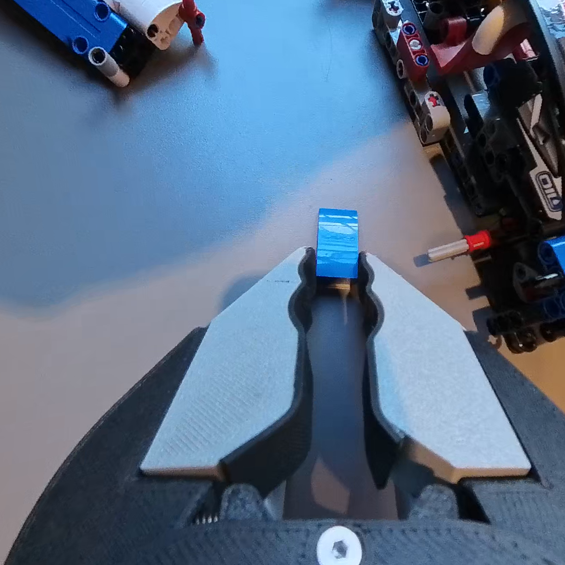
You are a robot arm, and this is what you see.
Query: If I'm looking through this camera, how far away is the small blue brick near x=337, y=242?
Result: Approx. 14.9 cm.
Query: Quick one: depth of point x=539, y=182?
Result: Approx. 10.0 cm.
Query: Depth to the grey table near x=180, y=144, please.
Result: Approx. 17.2 cm.
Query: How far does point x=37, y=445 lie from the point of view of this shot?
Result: Approx. 14.3 cm.
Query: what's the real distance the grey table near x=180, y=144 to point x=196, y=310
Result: Approx. 7.4 cm.
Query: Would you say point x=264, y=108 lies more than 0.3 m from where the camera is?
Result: No.
